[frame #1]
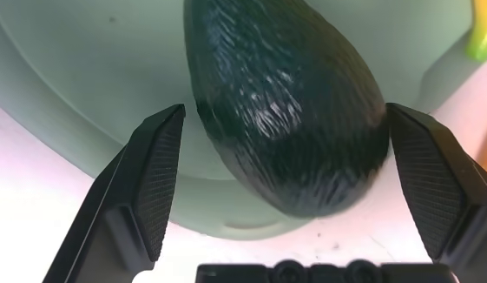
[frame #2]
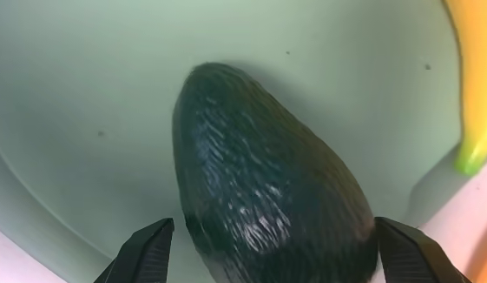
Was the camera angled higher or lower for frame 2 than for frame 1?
higher
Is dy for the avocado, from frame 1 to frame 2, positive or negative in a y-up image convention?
negative
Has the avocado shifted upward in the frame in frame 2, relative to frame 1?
no
